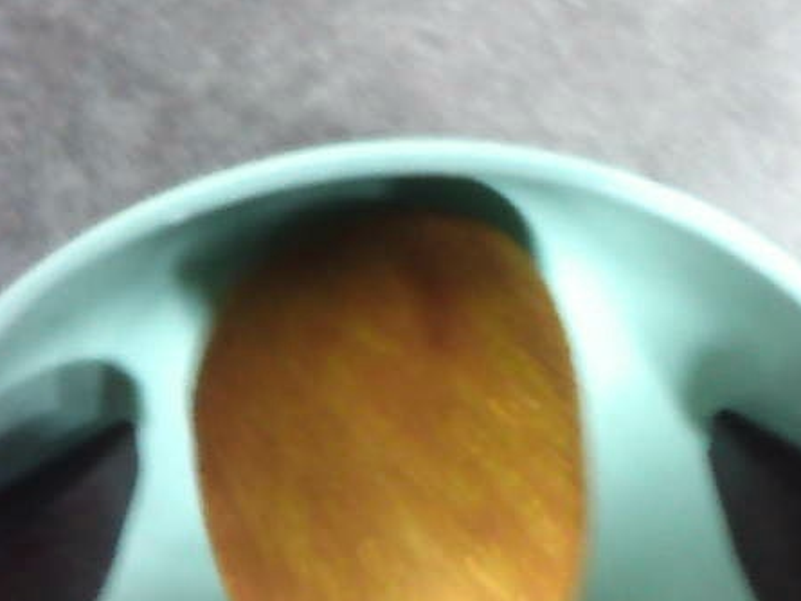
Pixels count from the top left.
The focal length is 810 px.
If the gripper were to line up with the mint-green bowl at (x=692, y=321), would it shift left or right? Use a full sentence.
To reach the mint-green bowl at (x=692, y=321), the hand has to go right.
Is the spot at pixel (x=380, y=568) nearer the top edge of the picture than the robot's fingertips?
No.
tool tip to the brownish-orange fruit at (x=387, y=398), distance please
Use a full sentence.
The Euclidean distance from the gripper fingertips to the brownish-orange fruit at (x=387, y=398) is 27 millimetres.
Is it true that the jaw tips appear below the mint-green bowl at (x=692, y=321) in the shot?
Yes.
